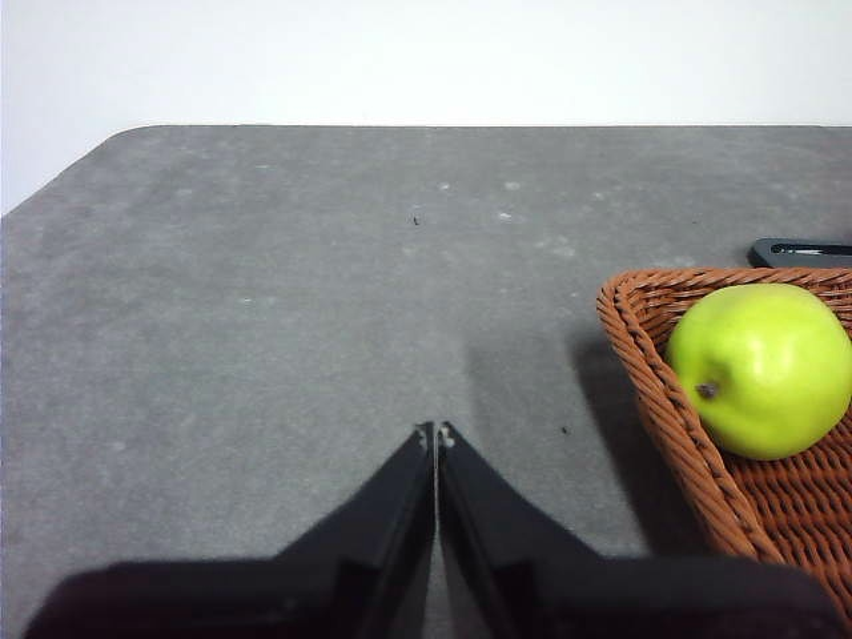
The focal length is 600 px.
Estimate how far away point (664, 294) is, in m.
0.30
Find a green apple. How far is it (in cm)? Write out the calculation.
Location: (760, 368)
Edges: (718, 289), (814, 442)
Apparent span = sqrt((814 - 718)^2 + (442 - 289)^2) = 181 px
Actual span: about 7.1 cm
Depth = focal length * actual span / apparent span = 600 * 7.1 / 181 = 23.5 cm
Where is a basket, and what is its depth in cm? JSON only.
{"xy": [651, 388], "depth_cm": 23.0}
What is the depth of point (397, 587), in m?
0.09
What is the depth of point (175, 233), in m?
0.48
